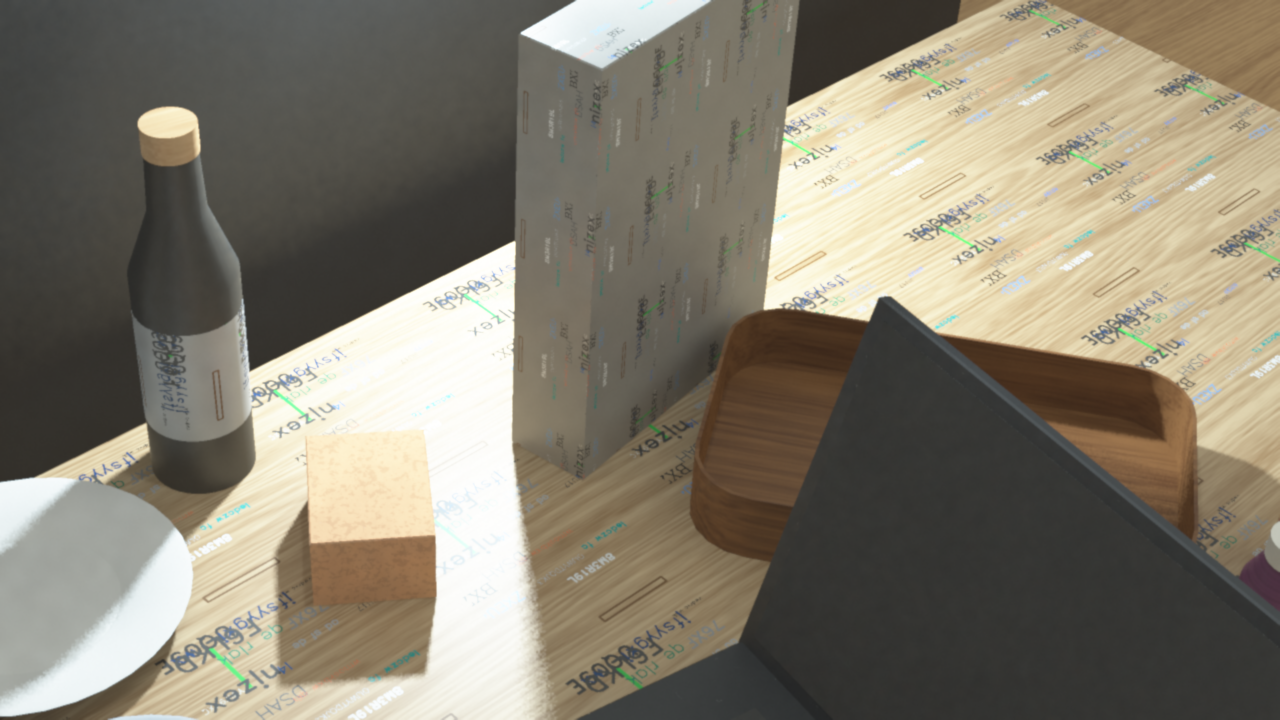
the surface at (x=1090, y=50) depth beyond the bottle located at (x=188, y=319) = 0.54 metres
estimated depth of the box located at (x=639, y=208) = 1.11 metres
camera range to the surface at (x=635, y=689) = 1.06 metres
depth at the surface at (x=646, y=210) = 1.11 metres
